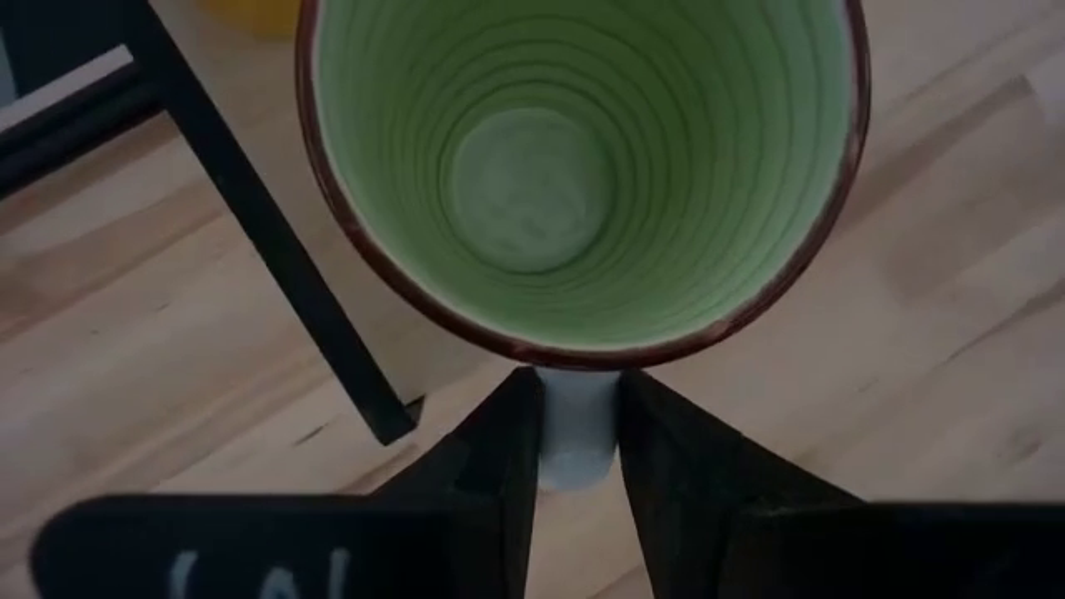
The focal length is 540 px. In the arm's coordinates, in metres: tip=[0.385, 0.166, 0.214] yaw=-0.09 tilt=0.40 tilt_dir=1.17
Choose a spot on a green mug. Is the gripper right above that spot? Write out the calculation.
Green mug: pixel (586, 155)
Where the gripper would land: (585, 398)
Gap right in the image ≈ 0.007 m
Gap up in the image ≈ 0.059 m
Image right, in the arm's axes = (cos(yaw), sin(yaw)) = (cos(-0.09), sin(-0.09)) = (0.996, -0.090)
Image up, in the arm's axes = (-sin(yaw), cos(yaw)) = (0.090, 0.996)
Move = gap right * image right + gap up * image up = 0.007 * (0.996, -0.090) + 0.059 * (0.090, 0.996) = (0.012, 0.058) m
Target = tip + move = (0.385, 0.166) + (0.012, 0.058) = (0.397, 0.224) m
Distance to move = sqrt(0.012^2 + 0.058^2) = 0.059 m
Lined up (within 0.02 m)? 0.059 >= 0.02, so no
